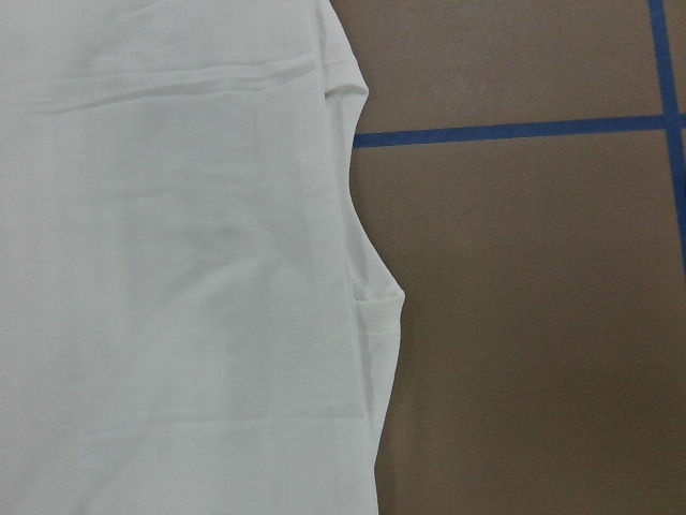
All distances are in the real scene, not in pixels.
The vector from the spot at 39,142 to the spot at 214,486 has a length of 10 in.
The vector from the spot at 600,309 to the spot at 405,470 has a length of 6 in.
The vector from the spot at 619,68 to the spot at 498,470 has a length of 11 in.
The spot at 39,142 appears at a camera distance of 14 in.
